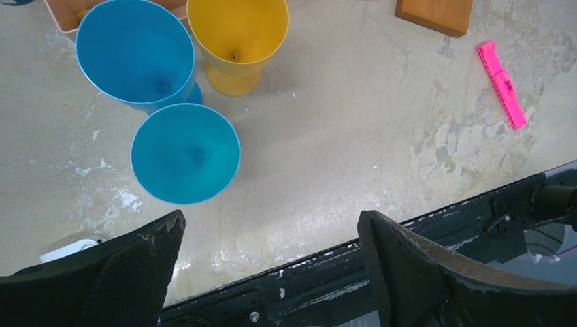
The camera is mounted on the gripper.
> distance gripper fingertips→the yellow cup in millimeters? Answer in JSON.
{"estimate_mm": 249}
